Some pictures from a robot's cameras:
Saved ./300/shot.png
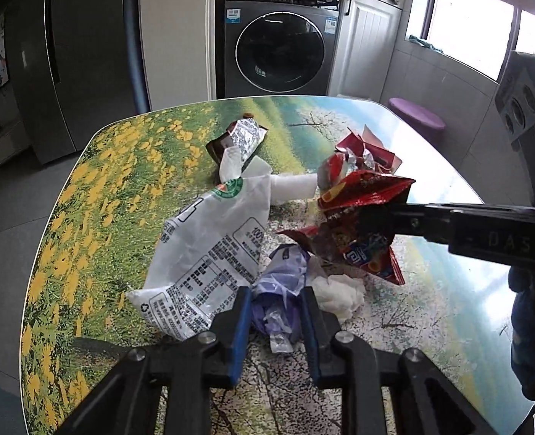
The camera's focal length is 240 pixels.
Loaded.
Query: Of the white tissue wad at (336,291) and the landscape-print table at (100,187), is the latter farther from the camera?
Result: Yes
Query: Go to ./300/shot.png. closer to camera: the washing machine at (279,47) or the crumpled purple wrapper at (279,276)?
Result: The crumpled purple wrapper is nearer the lens.
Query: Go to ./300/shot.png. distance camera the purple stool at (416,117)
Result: It's 78.8cm away.
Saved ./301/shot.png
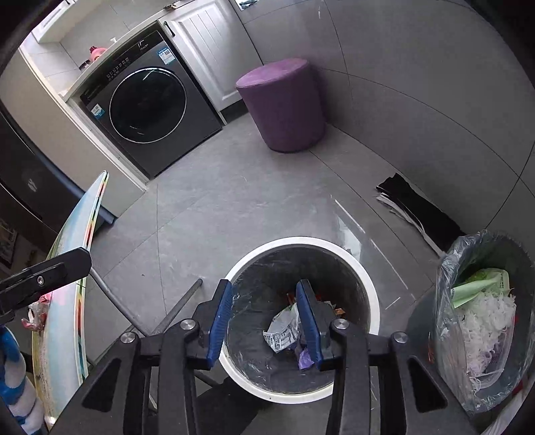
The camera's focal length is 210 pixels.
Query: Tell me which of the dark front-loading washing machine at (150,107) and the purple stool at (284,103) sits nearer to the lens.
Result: The purple stool.
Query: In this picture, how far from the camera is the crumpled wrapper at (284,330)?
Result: The crumpled wrapper at (284,330) sits about 38.4cm away.
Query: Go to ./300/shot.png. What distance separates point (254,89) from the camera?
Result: Estimated at 114.4cm.
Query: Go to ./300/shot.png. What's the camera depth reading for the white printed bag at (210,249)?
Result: Depth: 14.4cm.
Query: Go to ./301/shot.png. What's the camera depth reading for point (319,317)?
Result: Close to 8.6cm.
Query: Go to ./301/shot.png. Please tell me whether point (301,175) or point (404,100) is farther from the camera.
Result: Point (301,175) sits farther back.
